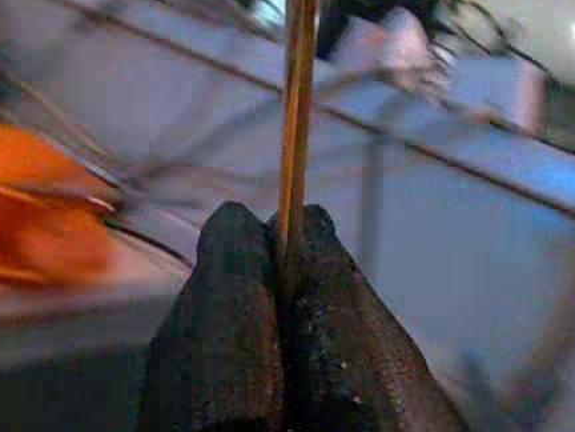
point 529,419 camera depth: 0.36 metres
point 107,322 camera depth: 0.34 metres
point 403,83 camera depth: 0.46 metres
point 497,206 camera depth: 0.42 metres
